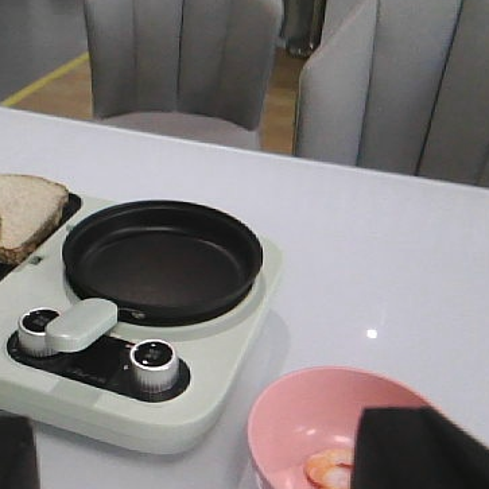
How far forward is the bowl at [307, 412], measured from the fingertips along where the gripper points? 292 mm
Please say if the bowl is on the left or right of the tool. Right
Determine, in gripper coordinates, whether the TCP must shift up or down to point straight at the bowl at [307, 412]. Down
